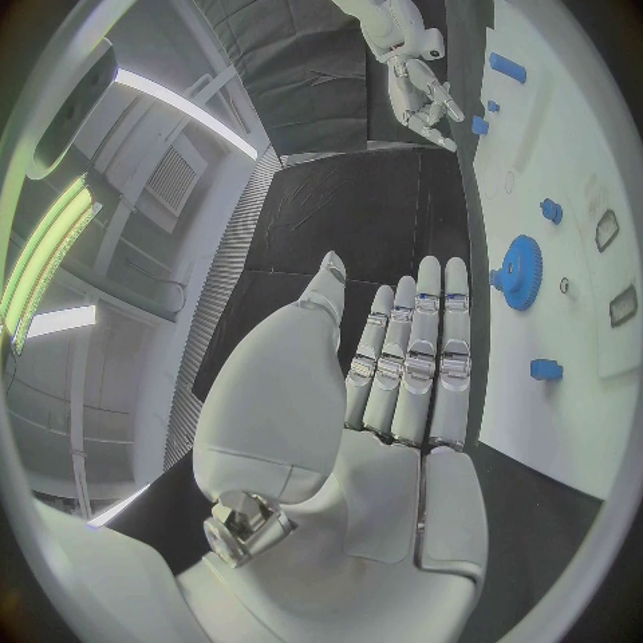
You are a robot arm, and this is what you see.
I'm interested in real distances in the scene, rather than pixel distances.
The Euclidean distance from the point at (178, 204) to the point at (295, 150) measures 1.39m.
Relative to the point at (295, 150), the point at (224, 146) is further back by 0.56m.
The scene depth at the point at (181, 244) is 1.51m.
The camera sees the point at (363, 264) at a depth of 0.80m.
Measured from the camera, the point at (208, 323) is 1.33m away.
